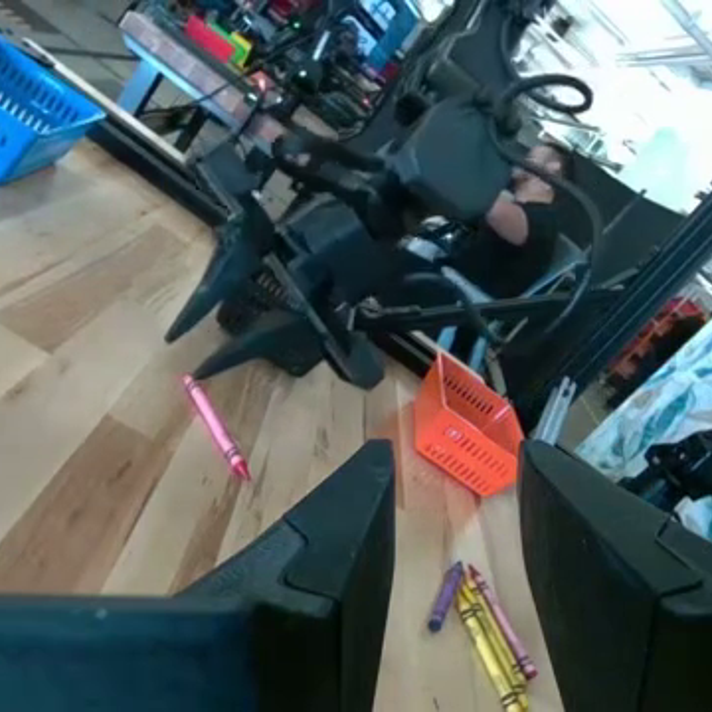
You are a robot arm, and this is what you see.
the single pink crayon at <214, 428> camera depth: 41.9cm
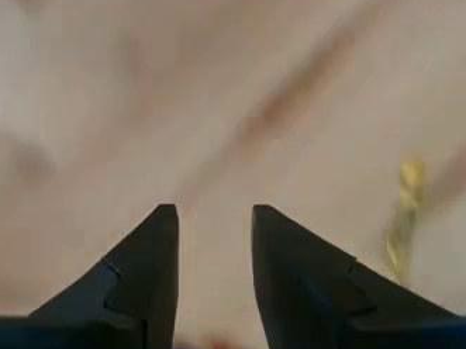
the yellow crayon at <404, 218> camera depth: 22.9cm
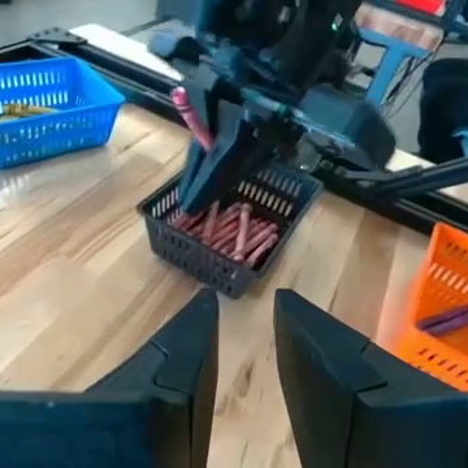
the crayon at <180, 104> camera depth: 26.0cm
